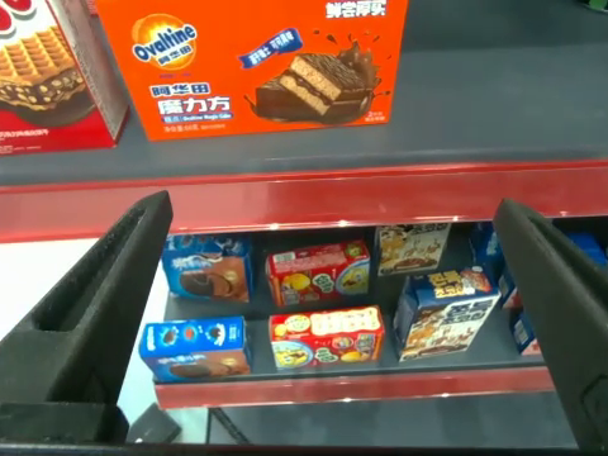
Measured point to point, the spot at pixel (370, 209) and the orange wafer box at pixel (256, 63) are 114 mm apart.
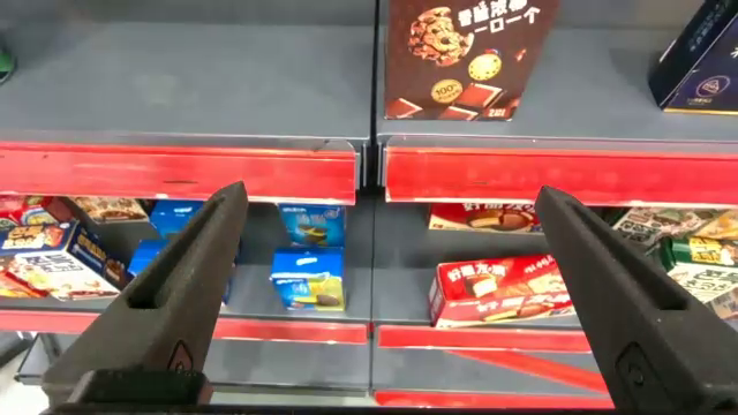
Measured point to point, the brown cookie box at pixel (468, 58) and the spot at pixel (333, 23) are 187 mm apart.
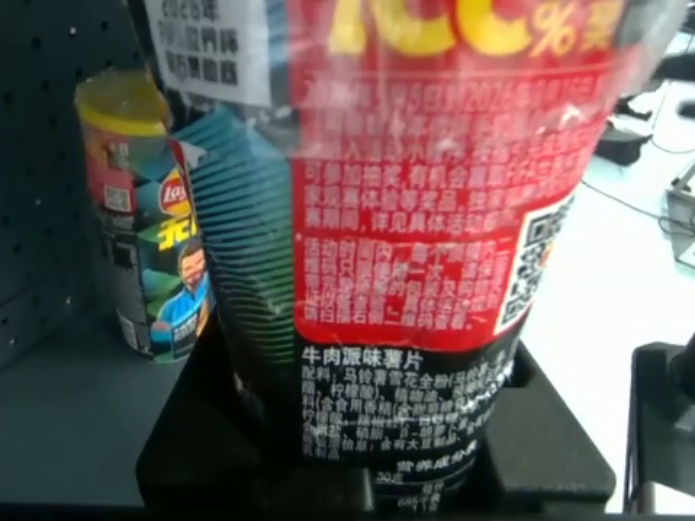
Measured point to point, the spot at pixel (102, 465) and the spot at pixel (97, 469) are 4 mm apart.
